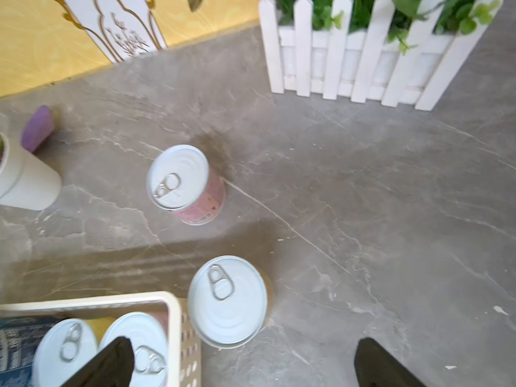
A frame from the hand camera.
**Compare the depth of the short white-lidded can @ (x=231, y=290) and the pink can @ (x=186, y=188). Which is farther?**
pink can

**What does the short white-lidded can @ (x=231, y=290) measure across (m)? Number only.**
0.078

**How wide should I open the fingers to get around the pink can @ (x=186, y=188) (m)? Number only.**
0.072

